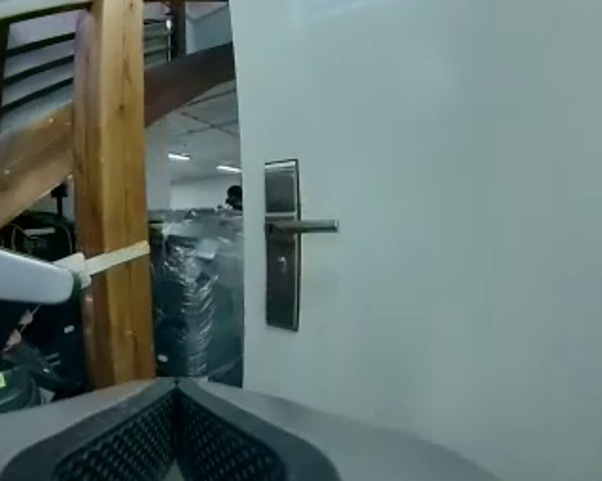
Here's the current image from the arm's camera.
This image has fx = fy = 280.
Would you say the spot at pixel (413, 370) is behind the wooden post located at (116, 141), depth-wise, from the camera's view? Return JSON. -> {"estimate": false}
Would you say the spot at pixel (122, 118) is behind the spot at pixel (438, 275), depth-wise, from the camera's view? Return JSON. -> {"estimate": true}
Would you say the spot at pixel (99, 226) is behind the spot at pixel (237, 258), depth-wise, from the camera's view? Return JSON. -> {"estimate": false}
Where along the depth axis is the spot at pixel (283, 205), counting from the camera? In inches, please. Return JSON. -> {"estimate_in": 23.1}
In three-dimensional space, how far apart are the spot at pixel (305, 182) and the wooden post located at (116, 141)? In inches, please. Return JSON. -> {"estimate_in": 19.7}
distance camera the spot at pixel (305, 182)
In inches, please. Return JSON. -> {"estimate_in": 22.6}
